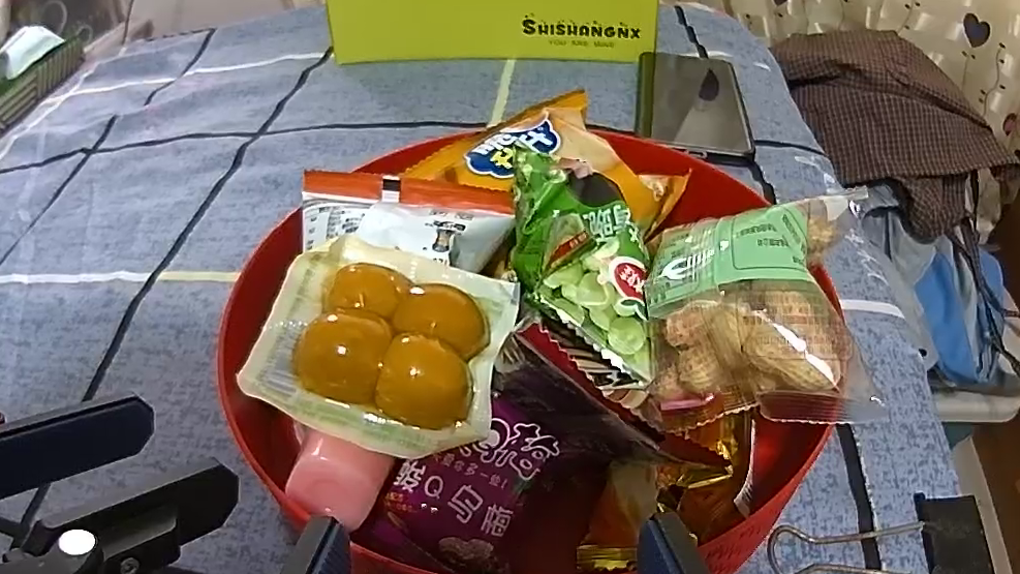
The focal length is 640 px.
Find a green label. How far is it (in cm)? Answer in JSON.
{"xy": [738, 252], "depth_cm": 16.6}
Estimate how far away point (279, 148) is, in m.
0.393
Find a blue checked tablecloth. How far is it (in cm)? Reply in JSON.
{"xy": [101, 198], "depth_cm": 37.7}
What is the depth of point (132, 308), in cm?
29.7
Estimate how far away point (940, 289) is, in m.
0.553
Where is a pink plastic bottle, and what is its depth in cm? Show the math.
Location: (334, 482)
Edges: (293, 465), (378, 496)
Apparent size = sqrt((378 - 293)^2 + (496 - 465)^2) = 90 px
Real size: about 2.5 cm
Depth = focal length * real size / apparent size = 640 * 2.5 / 90 = 17.8 cm
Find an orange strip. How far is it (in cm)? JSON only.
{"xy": [340, 183], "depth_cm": 23.7}
